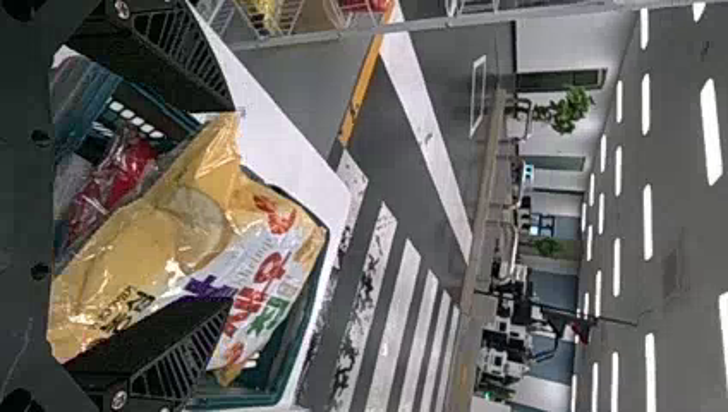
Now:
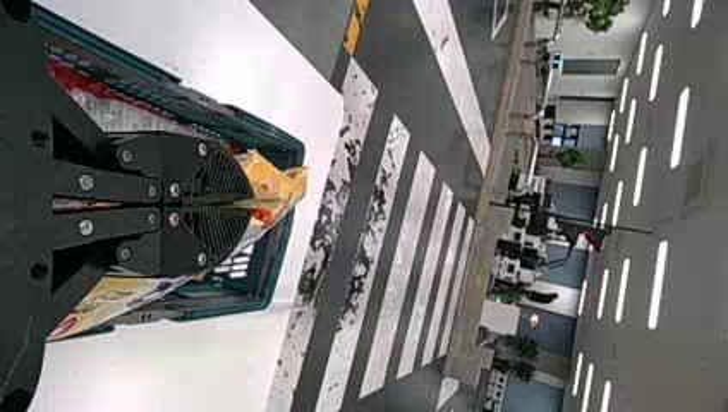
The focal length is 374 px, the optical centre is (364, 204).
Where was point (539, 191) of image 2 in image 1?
[521, 280]
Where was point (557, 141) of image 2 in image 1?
[534, 230]
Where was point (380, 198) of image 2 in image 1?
[367, 284]
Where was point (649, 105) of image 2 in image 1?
[616, 200]
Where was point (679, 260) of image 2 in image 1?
[668, 354]
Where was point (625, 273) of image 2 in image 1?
[615, 368]
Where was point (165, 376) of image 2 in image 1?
out of view
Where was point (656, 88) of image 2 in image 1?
[621, 184]
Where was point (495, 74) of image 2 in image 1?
[474, 168]
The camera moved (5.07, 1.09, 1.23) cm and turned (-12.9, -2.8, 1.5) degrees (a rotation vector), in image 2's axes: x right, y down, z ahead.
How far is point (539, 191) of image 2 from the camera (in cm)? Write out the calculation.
Same point in image 1: (521, 280)
Lens distortion: small
Corrected for the turn = (521, 280) rotated by (12.9, 2.8, -1.5) degrees = (541, 191)
Parallax in x = 541 - 539 = 2 px, too small to triangulate
Estimated depth ~ 868.6 cm
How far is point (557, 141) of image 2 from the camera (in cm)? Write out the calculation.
Same point in image 1: (534, 230)
Lens distortion: small
Corrected for the turn = (534, 230) rotated by (12.9, 2.8, -1.5) degrees = (558, 140)
Parallax in x = 558 - 557 = 1 px, too small to triangulate
Estimated depth ~ 1392.0 cm
